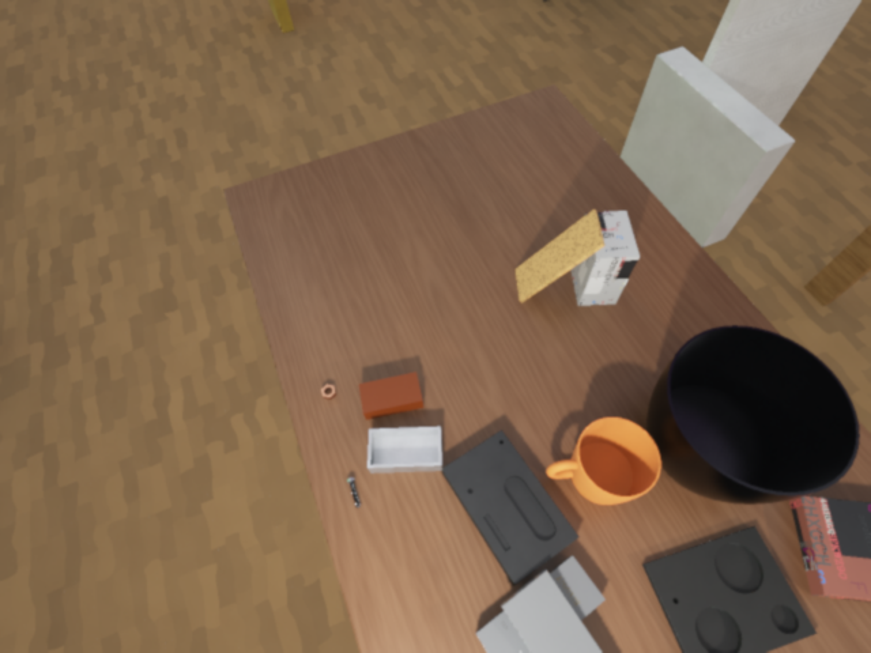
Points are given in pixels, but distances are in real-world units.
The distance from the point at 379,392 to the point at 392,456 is 3 inches.
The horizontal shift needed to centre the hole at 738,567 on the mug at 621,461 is 6 inches.
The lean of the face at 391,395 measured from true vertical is 90°.
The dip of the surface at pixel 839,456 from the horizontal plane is 89°.
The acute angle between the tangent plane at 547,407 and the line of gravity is 90°.
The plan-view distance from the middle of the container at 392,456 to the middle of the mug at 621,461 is 9 inches.
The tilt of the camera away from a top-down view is 30°.
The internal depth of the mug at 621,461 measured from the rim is 3 inches.
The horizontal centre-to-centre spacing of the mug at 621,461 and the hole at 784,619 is 8 inches.
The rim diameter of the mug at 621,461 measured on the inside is 3 inches.
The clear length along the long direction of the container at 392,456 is 3 inches.
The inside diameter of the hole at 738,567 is 2 inches.
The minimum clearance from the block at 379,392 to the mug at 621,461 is 6 inches.
